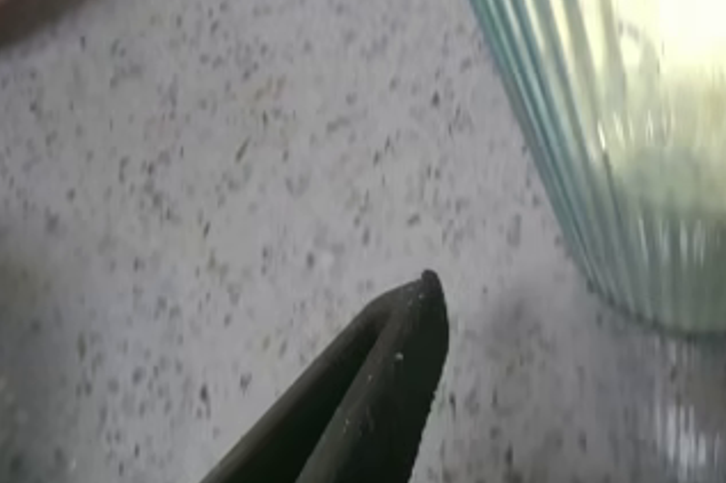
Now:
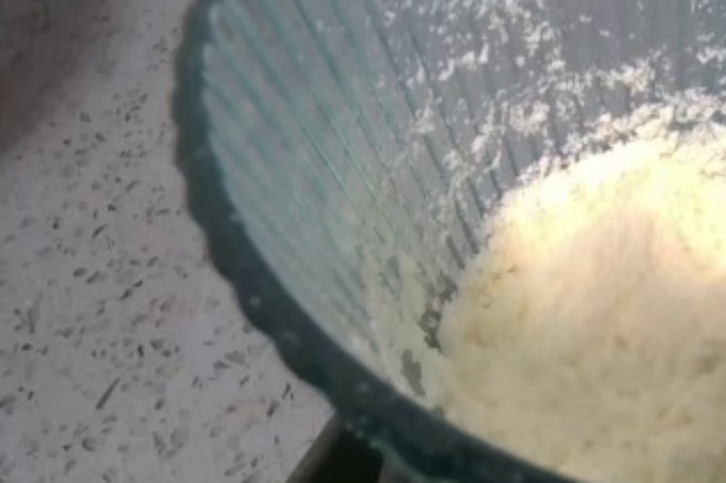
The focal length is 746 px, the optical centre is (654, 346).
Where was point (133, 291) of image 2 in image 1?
[252, 73]
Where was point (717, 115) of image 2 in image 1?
out of view
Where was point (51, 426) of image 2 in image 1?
[202, 173]
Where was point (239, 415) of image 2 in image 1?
[351, 163]
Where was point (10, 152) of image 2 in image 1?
out of view
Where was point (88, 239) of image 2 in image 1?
[208, 33]
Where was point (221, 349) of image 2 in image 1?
[330, 115]
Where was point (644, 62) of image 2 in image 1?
out of view
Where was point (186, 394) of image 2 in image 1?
[307, 149]
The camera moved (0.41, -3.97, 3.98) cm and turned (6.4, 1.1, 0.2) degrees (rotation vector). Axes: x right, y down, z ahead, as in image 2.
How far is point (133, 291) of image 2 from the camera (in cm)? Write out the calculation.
Same point in image 1: (252, 73)
Lens distortion: small
With the camera's turn undone = (252, 73) rotated by (-6.4, -1.1, -0.2) degrees = (246, 163)
Disparity in y = 163 - 291 = -128 px
Pixels from centre = 163 - 346 = -183 px
Depth = (focal length * move down - pixels from centre * move ahead) / disparity = (746 * (-3.97) - (-183) * 3.98) / (-128) = (-2961.62 - (-728.34)) / (-128) = -2233.28 / (-128) = 17.4 cm
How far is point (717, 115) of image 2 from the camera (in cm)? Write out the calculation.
Same point in image 1: out of view, so can't triangulate
Depth by eye ≈ 13.9 cm
